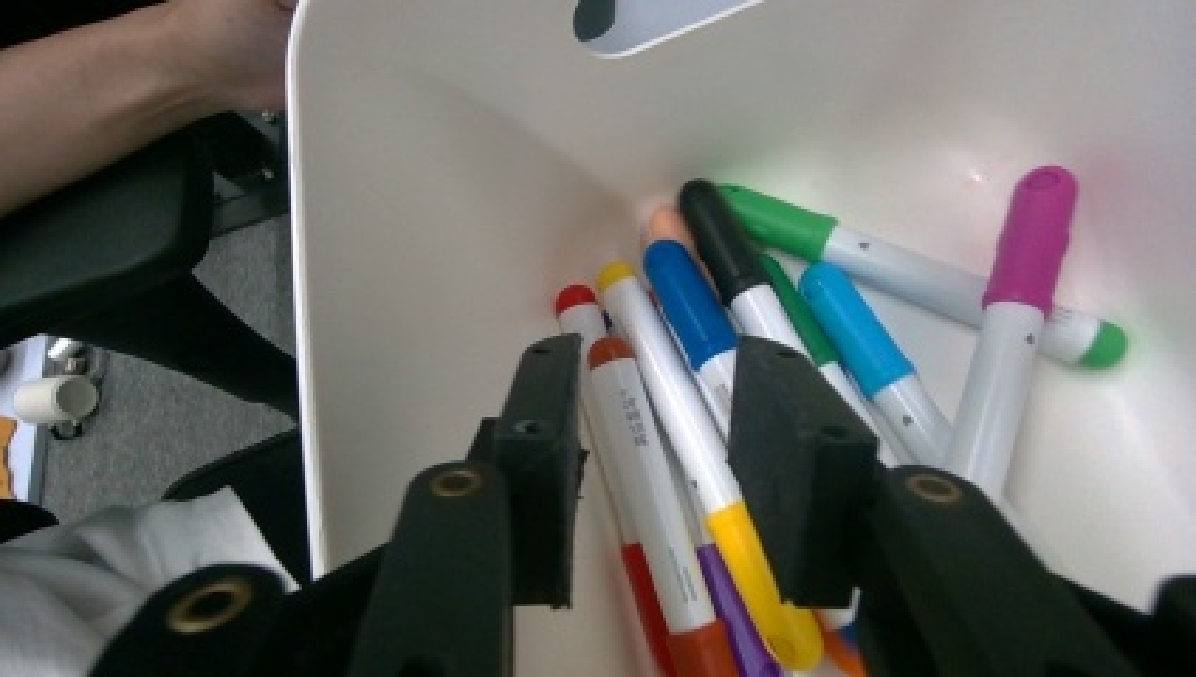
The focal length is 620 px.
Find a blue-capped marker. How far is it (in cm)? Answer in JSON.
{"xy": [878, 365], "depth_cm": 18.7}
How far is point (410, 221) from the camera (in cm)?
12.8
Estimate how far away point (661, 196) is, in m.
0.221
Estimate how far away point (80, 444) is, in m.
1.162
